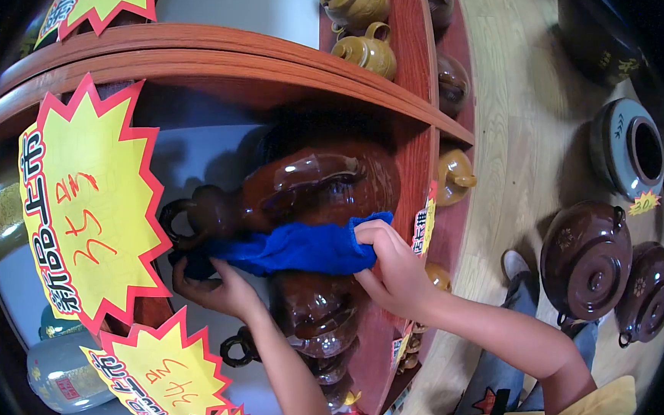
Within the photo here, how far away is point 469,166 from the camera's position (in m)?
0.68

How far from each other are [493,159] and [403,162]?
21.17 inches

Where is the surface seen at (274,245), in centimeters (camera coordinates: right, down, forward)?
(-7.1, 4.7, 28.0)

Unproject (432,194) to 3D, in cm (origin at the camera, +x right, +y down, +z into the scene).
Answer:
(20.0, -2.9, 43.7)

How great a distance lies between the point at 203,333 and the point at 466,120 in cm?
95.0

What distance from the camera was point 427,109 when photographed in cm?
36.1

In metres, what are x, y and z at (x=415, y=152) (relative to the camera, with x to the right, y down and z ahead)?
(0.159, -0.108, 0.421)

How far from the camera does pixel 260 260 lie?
27.0 centimetres

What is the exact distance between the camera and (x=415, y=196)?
43.8cm

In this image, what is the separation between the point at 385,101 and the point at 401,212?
262 mm

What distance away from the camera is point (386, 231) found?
222mm

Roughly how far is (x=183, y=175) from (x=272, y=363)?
33.7cm

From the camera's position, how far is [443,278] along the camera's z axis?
842 mm

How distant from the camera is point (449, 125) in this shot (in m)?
0.46

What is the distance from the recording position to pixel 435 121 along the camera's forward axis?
39.8cm

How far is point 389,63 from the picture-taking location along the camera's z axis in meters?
0.35
